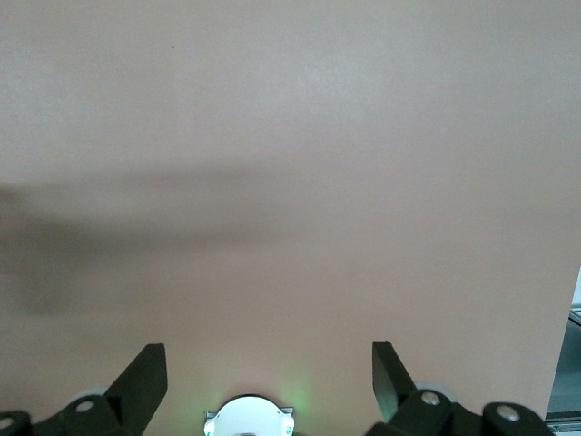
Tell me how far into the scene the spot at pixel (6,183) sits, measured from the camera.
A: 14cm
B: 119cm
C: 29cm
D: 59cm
D
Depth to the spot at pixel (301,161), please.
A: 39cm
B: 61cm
B
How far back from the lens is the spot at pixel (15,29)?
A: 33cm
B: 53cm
B
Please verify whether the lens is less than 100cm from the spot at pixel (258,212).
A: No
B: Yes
B
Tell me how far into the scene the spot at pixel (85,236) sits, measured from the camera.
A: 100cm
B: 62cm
B
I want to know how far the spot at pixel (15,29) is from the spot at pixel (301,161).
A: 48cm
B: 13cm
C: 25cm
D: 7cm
A
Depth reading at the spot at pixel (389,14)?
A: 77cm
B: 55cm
B
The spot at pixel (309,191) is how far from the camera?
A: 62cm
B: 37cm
A
